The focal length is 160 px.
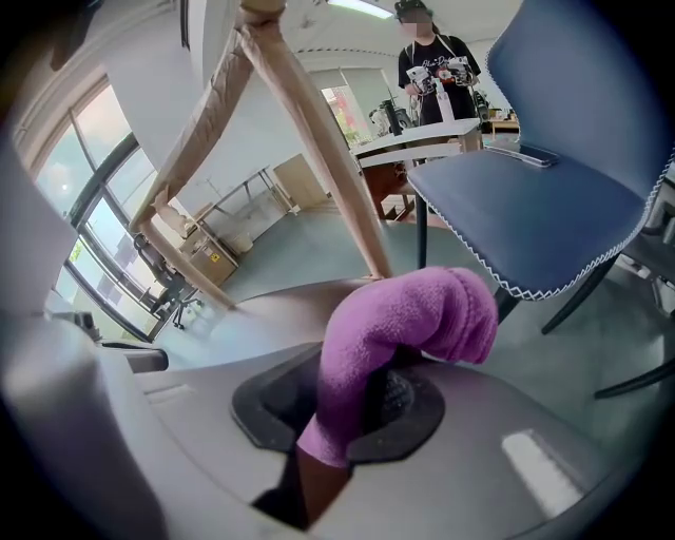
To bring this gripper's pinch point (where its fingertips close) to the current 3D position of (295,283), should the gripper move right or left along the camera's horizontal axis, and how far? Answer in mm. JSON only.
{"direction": "left", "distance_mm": 297}

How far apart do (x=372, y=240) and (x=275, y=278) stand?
3.969ft

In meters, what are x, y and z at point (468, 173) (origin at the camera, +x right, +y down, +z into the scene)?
(0.232, -0.169, 0.218)

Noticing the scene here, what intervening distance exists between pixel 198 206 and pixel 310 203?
1806 millimetres

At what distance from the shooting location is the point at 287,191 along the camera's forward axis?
96.33 inches

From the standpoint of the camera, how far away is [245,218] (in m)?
2.102

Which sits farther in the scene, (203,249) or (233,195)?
(233,195)

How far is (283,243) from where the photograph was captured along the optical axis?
5.444ft

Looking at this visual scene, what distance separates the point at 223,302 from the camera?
0.956 feet

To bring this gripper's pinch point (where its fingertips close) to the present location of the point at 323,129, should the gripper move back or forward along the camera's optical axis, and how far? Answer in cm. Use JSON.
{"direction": "back", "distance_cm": 2.1}

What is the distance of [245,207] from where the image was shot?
204.8 centimetres

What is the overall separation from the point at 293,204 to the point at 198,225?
1.497 m

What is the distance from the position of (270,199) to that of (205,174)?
1.061 metres

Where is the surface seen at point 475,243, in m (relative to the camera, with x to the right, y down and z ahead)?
(0.143, -0.025, 0.139)

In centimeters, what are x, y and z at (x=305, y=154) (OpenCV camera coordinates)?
(-62.4, -198.3, 244.0)

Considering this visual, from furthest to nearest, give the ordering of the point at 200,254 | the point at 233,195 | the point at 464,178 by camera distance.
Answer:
the point at 233,195
the point at 200,254
the point at 464,178

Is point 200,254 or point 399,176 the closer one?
point 399,176

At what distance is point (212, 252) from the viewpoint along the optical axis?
153.4 centimetres

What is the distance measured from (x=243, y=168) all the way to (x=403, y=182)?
2.317m

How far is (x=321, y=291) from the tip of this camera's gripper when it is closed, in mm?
93

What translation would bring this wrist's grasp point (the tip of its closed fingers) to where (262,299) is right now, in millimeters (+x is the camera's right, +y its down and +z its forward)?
(-123, 1, 140)

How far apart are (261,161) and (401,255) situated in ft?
8.516

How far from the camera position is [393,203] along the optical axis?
1332mm

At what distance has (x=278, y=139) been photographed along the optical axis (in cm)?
212.6

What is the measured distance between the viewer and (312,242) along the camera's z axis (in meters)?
1.367

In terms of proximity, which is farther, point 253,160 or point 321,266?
point 253,160

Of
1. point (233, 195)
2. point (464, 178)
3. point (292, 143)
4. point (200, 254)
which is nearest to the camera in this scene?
point (464, 178)
